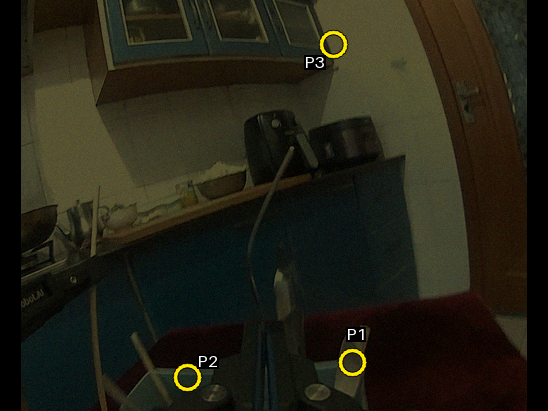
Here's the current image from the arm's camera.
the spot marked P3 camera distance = 149.9 centimeters
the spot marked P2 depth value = 24.1 centimeters
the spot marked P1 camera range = 18.4 centimeters
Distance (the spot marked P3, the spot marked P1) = 164.1 centimeters
